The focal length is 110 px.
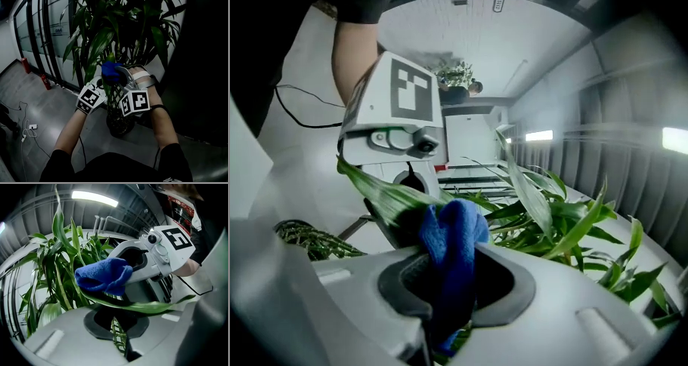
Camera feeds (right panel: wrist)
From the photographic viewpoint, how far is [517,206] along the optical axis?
0.770 ft

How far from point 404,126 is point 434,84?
0.196 ft

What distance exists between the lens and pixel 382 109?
66 millimetres

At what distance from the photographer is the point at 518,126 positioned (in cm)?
373.0

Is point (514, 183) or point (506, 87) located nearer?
point (514, 183)

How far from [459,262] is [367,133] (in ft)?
0.427

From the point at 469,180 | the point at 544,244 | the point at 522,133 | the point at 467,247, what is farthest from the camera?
the point at 522,133

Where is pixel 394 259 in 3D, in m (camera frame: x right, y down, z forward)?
(-0.044, 0.052, 0.062)

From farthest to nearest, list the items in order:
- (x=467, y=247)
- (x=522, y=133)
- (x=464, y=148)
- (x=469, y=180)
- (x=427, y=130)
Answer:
(x=464, y=148)
(x=522, y=133)
(x=469, y=180)
(x=427, y=130)
(x=467, y=247)

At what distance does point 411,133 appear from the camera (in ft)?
0.346

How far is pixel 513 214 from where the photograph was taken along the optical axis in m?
0.234

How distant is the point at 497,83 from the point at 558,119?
204.0 centimetres

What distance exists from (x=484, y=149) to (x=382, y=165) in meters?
5.874

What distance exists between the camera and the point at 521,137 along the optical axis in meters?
3.752

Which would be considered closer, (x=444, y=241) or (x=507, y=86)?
(x=444, y=241)

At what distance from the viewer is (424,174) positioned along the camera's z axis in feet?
0.459

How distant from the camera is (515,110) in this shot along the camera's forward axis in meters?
3.637

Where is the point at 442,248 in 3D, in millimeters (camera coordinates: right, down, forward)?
(-12, 50, 79)

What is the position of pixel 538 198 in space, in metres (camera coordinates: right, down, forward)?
(0.117, 0.023, 0.147)

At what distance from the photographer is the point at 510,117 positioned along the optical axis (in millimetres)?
4081

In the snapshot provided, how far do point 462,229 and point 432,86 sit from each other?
0.463 ft

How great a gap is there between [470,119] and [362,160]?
6255 millimetres

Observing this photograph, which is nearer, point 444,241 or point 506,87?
point 444,241
